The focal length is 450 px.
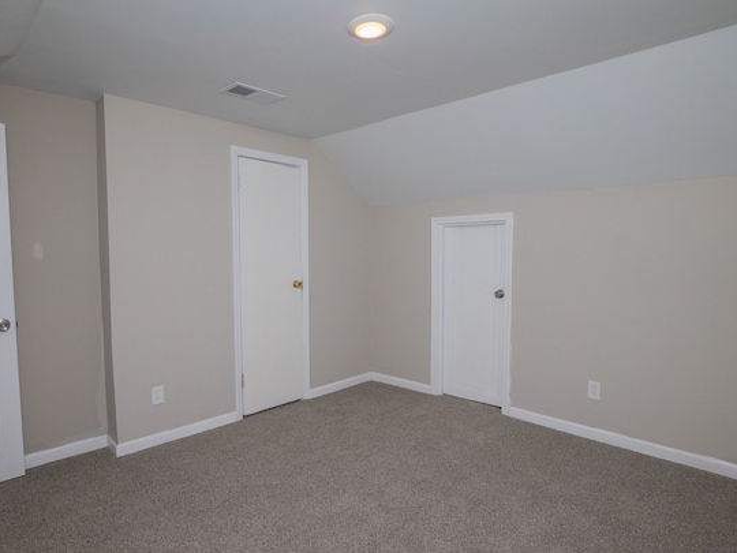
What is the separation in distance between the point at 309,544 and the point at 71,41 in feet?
8.40

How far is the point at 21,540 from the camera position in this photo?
1.98 metres

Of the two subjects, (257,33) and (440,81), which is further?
(440,81)

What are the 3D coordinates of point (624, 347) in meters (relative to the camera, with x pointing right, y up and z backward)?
(1.69, -0.47, -3.07)

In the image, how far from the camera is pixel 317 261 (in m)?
4.05

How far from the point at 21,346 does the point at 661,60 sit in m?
3.86

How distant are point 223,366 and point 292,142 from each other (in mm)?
1928

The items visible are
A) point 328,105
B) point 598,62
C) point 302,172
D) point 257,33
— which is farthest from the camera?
point 302,172

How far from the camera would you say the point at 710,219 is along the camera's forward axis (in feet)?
8.93

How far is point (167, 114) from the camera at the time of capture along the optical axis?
118 inches

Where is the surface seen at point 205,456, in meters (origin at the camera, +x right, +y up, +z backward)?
(-1.05, -1.16, -2.83)

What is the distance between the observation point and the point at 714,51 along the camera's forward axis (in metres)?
2.14

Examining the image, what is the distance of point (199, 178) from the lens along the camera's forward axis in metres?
3.18

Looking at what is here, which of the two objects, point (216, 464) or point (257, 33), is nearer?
point (257, 33)

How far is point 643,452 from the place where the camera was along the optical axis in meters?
2.97

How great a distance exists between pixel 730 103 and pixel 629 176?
0.67 m

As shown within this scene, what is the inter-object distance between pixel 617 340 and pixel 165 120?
11.1ft

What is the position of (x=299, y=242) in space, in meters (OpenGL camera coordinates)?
(-0.61, 0.30, -3.91)

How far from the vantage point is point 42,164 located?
2676mm

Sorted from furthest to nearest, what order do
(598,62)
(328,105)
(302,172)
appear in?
(302,172), (328,105), (598,62)

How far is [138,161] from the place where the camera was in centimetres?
288

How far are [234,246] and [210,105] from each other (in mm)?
1010

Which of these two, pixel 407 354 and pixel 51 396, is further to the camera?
pixel 407 354
